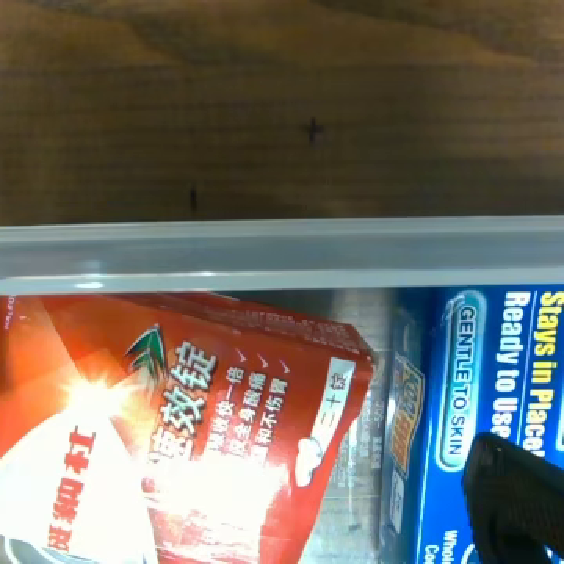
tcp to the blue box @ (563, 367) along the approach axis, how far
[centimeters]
2.5 centimeters
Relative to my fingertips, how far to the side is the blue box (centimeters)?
8.2 centimeters right
